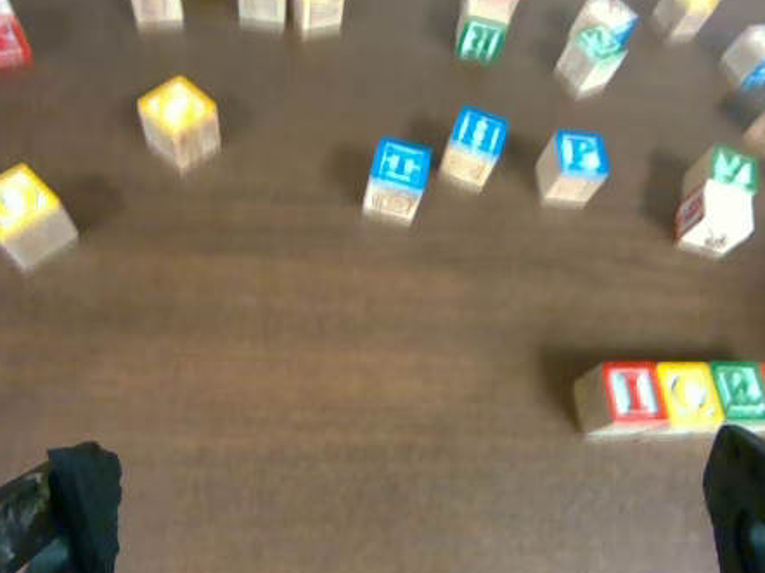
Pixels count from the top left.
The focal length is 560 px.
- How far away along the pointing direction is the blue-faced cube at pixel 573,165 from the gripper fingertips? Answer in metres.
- Roughly 0.257 metres.
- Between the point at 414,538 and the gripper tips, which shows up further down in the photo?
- The point at 414,538.
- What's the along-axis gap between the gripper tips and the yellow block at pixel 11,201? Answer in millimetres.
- Roughly 174 millimetres.
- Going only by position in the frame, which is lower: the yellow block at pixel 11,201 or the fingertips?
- The fingertips.
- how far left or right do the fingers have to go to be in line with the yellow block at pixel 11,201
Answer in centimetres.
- 17.6 centimetres left.
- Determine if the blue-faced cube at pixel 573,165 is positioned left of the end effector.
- No.
